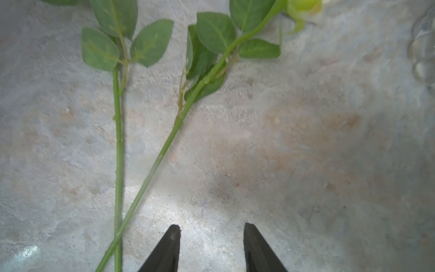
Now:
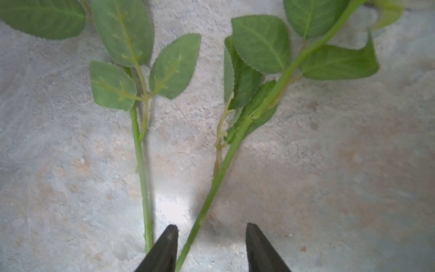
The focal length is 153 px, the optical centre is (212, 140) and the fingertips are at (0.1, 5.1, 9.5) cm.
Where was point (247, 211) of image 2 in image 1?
[199, 156]
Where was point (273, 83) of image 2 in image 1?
[220, 59]
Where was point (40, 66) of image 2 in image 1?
[36, 28]
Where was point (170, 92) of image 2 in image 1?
[146, 61]
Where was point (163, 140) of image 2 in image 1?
[138, 98]
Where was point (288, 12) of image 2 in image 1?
[232, 12]
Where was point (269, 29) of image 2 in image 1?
[220, 23]
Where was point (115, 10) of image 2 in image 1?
out of view
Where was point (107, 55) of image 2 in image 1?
[97, 25]
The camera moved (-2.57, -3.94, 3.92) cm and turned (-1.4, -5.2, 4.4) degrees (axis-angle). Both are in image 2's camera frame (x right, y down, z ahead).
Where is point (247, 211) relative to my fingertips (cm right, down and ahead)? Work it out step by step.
Same point in image 1: (199, 156)
Lens distortion: small
Without the rotation = (199, 156) rotated by (1.4, 5.2, -4.4) degrees = (214, 153)
Shift in y = 153 − 211 = -58 px
Pixels from centre = 153 − 140 = 13 px
Depth = (focal length × move down − pixels from centre × move ahead) ÷ shift = (153 × (-3.94) − 13 × 3.92) ÷ (-58) = (-602.82 − 50.96) ÷ (-58) = -653.78 ÷ (-58) = 11.3 cm
Right of the camera ≈ 2.6 cm
Down from the camera ≈ 4.9 cm
From the fingertips = (right, down, depth) − fingertips = (2.6, 4.9, 11.3) − (0.1, 5.1, 9.5) = (2.5, -0.2, 1.8) cm
Between the fingers? no
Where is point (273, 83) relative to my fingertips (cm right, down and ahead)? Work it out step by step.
Same point in image 1: (220, 59)
Lens distortion: small
Without the rotation = (220, 59) rotated by (1.4, 5.2, -4.4) degrees = (228, 53)
Shift in x = 228 − 273 = -45 px
Pixels from centre = 228 − 212 = 16 px
Depth = (focal length × move right − pixels from centre × move ahead) ÷ shift = (153 × (-2.57) − 16 × 3.92) ÷ (-45) = (-393.21 − 62.72) ÷ (-45) = -455.93 ÷ (-45) = 10.1 cm
Right of the camera ≈ 4.0 cm
Down from the camera ≈ -3.5 cm
From the fingertips = (right, down, depth) − fingertips = (4.0, -3.5, 10.1) − (0.1, 5.1, 9.5) = (3.9, -8.6, 0.6) cm
Between the fingers? no
